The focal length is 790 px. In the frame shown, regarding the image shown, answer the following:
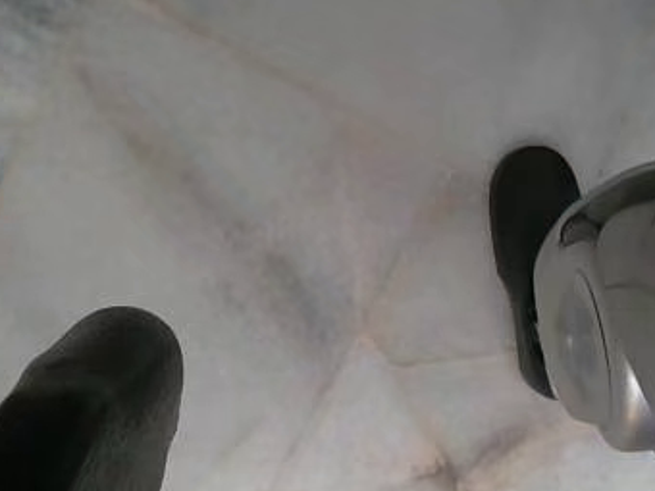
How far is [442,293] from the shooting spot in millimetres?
589

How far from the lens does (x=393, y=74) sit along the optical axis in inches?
22.77

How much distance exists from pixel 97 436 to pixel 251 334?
0.539 m

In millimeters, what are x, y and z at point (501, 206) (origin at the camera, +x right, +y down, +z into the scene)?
(128, -28, 572)

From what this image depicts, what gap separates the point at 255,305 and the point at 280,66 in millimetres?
179

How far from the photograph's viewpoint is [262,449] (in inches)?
24.23

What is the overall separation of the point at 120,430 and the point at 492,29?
0.539 m

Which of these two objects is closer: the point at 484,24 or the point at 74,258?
the point at 484,24

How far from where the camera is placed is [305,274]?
1.965 feet

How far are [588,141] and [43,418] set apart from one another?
54.9 cm

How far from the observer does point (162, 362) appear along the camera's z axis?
0.096m

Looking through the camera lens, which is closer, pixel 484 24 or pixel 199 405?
pixel 484 24

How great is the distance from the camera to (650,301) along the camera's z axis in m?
0.203

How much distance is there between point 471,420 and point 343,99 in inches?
10.37

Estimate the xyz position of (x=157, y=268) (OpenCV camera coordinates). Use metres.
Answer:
(-0.131, 0.019, 0.611)

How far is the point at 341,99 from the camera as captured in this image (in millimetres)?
584

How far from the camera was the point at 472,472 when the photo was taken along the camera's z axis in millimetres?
599

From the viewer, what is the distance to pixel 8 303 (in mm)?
627

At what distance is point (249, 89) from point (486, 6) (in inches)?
7.16

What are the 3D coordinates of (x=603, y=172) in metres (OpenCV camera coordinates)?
(0.204, -0.054, 0.569)
